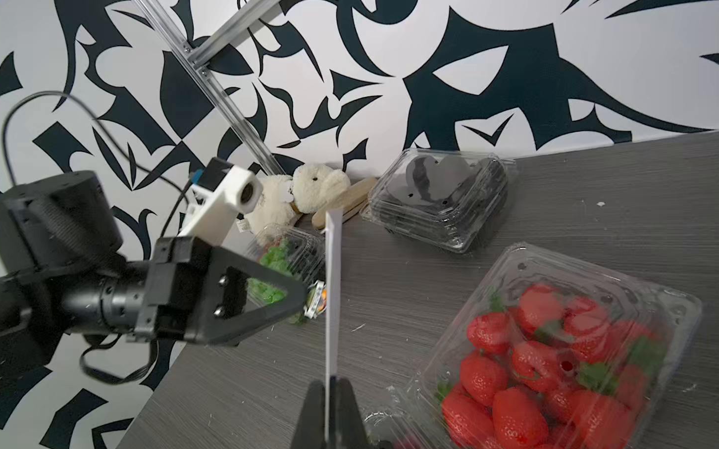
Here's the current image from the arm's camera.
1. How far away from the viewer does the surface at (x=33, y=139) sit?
0.553 m.
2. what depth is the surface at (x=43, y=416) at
0.586 m.
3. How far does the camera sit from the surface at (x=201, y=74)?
0.774 m.
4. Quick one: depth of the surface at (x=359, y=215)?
0.699 m.
